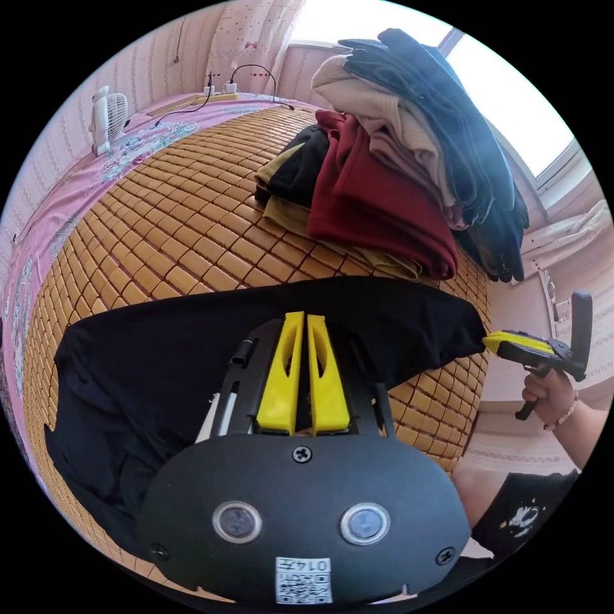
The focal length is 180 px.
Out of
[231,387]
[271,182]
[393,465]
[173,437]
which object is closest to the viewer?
[393,465]

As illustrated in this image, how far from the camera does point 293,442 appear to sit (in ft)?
0.16

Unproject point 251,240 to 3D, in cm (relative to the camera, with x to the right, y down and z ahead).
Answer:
(-8.0, -10.0, 22.7)

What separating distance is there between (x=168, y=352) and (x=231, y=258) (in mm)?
138

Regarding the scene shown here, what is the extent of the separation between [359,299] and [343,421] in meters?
0.18

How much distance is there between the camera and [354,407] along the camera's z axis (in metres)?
0.07

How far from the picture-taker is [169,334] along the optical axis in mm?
167

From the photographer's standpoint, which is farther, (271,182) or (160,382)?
(271,182)

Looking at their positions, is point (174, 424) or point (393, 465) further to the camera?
point (174, 424)

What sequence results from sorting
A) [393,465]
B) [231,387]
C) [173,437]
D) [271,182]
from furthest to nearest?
[271,182]
[173,437]
[231,387]
[393,465]

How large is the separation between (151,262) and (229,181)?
19.4 cm

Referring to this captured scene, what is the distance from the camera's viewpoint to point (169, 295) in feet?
0.59

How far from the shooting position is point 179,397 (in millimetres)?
151

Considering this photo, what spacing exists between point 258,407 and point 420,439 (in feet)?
0.91

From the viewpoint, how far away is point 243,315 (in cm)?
19.7

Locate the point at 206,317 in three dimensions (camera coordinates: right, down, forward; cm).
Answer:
(-11.8, 0.5, 18.8)

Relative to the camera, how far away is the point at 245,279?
0.21 metres

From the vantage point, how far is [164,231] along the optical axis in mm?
204

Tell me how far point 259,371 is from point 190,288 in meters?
0.17

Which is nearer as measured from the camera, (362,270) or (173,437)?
(173,437)

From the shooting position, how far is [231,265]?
21.1 cm

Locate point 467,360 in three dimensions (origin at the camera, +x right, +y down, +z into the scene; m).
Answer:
(0.305, 0.091, 0.260)

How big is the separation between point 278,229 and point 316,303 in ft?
0.40
